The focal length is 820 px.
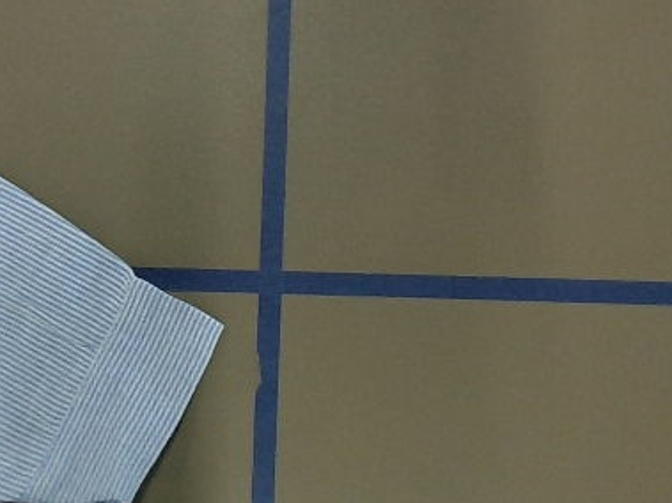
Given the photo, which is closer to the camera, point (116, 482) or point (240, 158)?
point (116, 482)

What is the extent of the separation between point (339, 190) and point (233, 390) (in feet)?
0.318

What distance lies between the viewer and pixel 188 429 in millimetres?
343

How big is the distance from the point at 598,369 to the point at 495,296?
52 mm

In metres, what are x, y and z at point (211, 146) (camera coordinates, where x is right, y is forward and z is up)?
(-0.054, 0.354, 0.046)

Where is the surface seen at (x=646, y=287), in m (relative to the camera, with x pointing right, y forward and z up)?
(0.129, 0.357, -0.016)

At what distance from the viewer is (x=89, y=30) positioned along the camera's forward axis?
1.168 ft

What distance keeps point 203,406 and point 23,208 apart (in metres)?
0.116

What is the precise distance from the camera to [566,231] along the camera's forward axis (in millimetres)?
357

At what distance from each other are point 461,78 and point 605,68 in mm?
61

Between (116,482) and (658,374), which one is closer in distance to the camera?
(116,482)

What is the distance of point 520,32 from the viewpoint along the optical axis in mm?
364

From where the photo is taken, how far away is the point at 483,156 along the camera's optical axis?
0.358 m

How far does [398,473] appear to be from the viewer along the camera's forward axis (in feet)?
1.130

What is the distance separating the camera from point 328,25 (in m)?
0.361

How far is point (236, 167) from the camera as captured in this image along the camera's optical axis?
1.159ft

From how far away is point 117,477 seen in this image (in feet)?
1.081

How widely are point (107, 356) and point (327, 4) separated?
0.588 feet

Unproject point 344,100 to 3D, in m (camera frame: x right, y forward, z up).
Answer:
(0.003, 0.358, 0.065)

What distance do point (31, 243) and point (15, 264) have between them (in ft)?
0.039
